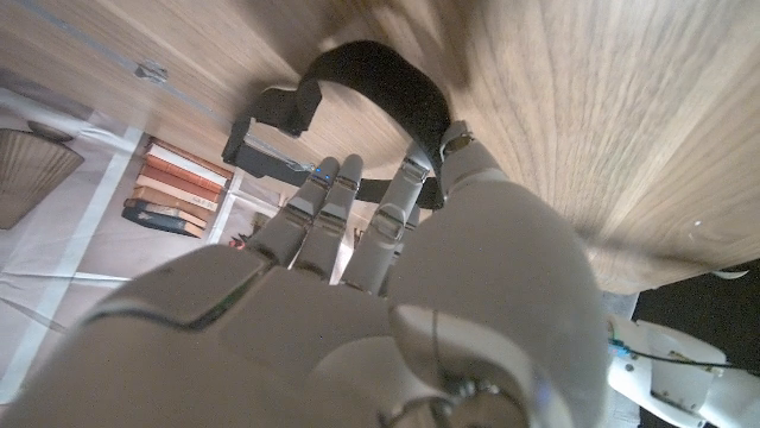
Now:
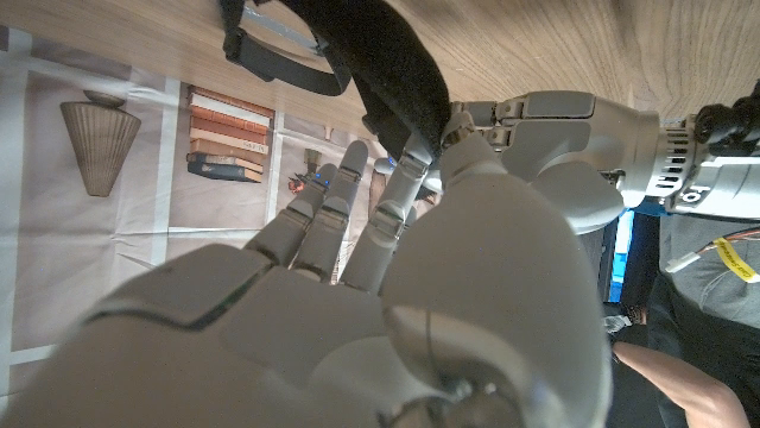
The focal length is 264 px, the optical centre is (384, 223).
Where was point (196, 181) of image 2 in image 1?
[127, 227]
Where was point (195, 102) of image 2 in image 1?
[152, 152]
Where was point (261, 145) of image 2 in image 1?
[211, 202]
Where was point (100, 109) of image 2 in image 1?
[39, 141]
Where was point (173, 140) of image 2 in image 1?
[116, 184]
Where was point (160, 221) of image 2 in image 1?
[67, 264]
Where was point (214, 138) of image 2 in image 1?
[162, 188]
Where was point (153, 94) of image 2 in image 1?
[109, 137]
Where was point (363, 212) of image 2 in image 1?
hidden
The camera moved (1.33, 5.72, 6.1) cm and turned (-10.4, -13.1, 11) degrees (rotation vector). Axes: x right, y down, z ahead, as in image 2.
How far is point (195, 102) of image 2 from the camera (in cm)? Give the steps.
Same point in image 1: (152, 152)
Lens distortion: small, but non-square pixels can throw off triangulation
Depth by eye ~ 44.3 cm
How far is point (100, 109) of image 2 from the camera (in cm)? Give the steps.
Same point in image 1: (39, 141)
Lens distortion: small, but non-square pixels can throw off triangulation
Depth by eye ~ 37.3 cm
